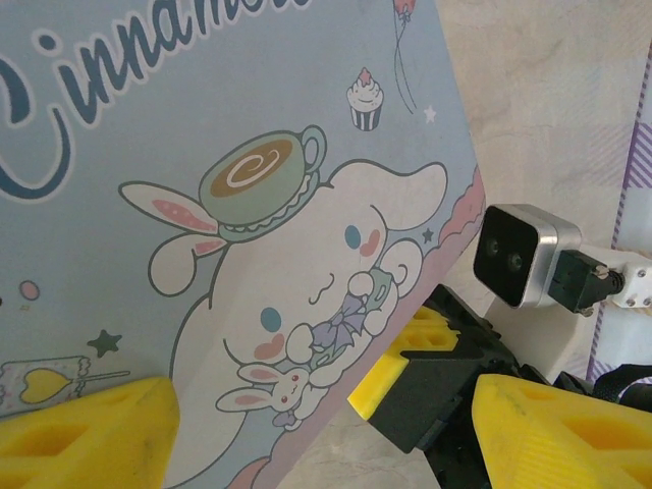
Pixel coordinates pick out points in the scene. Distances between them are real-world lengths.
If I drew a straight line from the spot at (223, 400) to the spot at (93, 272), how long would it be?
I get 1.8 in.

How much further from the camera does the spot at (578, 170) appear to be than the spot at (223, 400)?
Depth difference is 12.0 in.

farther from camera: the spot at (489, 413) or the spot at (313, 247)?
The spot at (313, 247).

